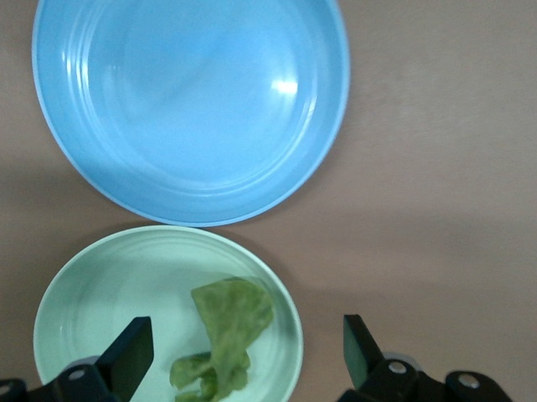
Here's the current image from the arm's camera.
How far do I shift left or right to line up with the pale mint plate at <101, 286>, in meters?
0.114 left
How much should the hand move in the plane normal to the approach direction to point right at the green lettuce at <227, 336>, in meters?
0.021 left; 0.050 down
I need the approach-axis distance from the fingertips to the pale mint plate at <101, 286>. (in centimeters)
7.6
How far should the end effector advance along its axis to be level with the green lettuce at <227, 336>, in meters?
0.074
